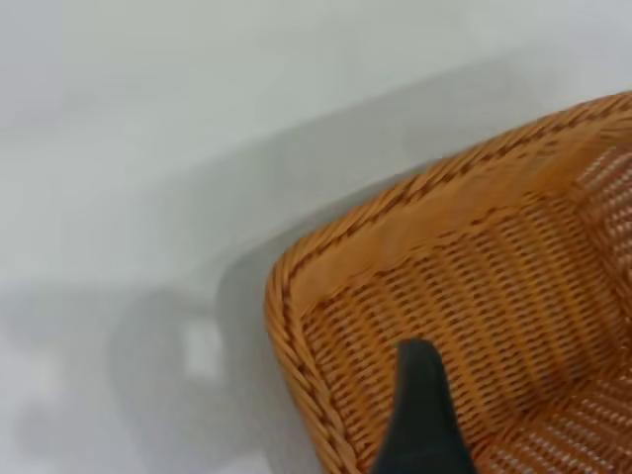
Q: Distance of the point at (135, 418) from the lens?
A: approximately 11.6 inches
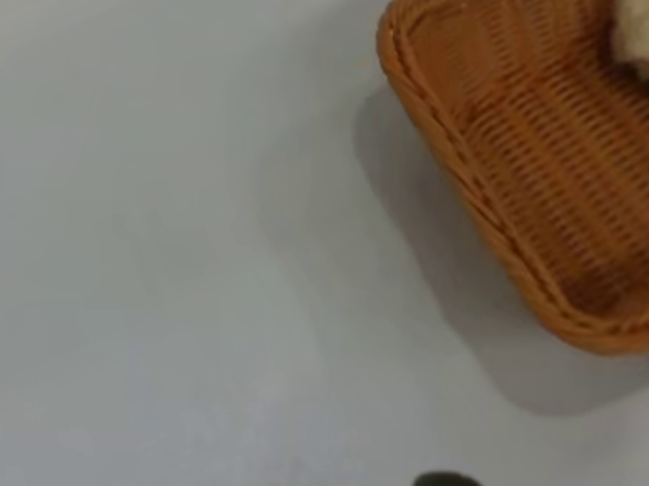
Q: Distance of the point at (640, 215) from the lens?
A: approximately 22.3 inches
